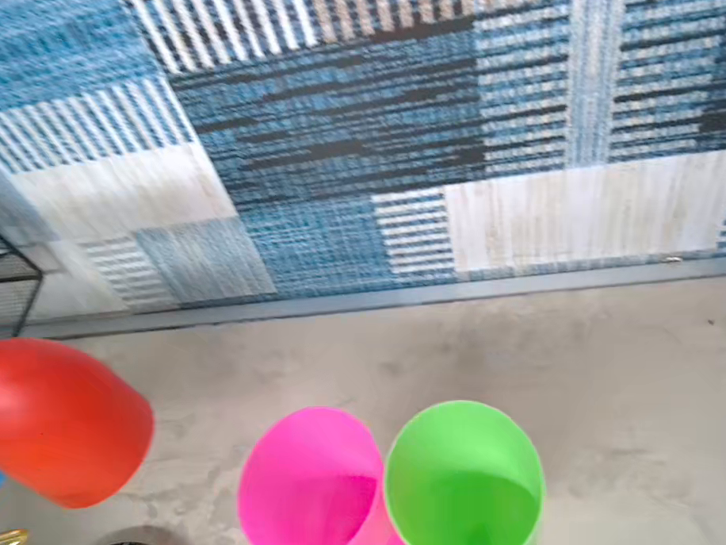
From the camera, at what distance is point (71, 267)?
2.102 ft

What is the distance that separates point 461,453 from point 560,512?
13.6 centimetres

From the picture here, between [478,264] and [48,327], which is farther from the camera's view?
[48,327]

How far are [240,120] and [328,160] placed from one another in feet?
0.27

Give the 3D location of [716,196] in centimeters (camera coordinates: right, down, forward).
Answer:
(32.0, -6.4, 47.7)

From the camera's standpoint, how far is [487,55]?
0.41m

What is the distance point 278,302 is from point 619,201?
0.38 meters

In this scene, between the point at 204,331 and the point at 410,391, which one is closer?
the point at 410,391

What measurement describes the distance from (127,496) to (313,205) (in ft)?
1.03

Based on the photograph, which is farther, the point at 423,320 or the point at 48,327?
the point at 48,327

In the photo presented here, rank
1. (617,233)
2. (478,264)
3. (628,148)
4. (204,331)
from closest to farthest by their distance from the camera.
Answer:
(628,148)
(617,233)
(478,264)
(204,331)

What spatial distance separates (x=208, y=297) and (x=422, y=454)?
0.41m

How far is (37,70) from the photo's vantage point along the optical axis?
1.522 feet

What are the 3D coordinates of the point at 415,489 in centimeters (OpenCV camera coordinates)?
(3.2, 12.2, 31.2)

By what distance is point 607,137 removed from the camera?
1.482 ft

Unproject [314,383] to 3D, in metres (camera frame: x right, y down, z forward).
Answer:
(-0.047, 0.105, 0.531)

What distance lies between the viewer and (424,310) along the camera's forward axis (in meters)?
0.55

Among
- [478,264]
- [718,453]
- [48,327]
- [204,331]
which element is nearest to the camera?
[718,453]

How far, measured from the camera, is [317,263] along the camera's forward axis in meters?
0.59

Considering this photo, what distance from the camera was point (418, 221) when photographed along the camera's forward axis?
539mm

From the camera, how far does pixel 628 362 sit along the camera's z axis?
45.9cm

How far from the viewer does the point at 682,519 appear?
374mm

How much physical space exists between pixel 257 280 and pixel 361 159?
0.676ft
